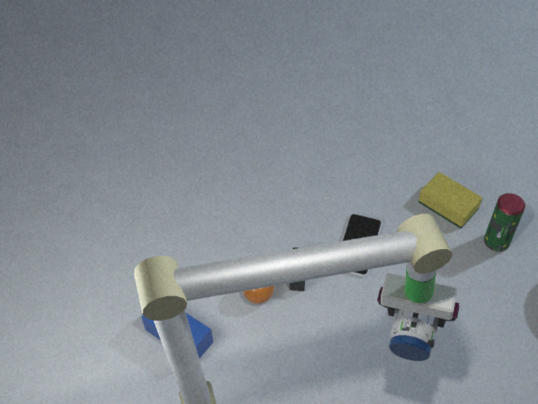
Question: does the camera sit more than 0.6 meters from the can @ <504, 221>
True or false?
Answer: True.

Question: Any idea how far the can @ <504, 221> is from the sponge @ <450, 199> (m)? Answer in a sentence.
Answer: I get 0.15 meters.

Question: the surface at <70, 38> or the sponge @ <450, 199> nearer to camera
Tell me briefly.
Answer: Looks like the sponge @ <450, 199>.

Question: Using depth, how far is the surface at <449, 211> from the surface at <212, 360> (m)? Tell me briefly.
Answer: Just about 0.58 meters.

Question: The surface at <259, 204> from the surface at <53, 108>, distance (m)? Tell me briefly.
Answer: 0.58 meters or so.

Question: Range to the surface at <212, 360> (m)? Tell me briefly.
Answer: Estimated at 1.40 meters.

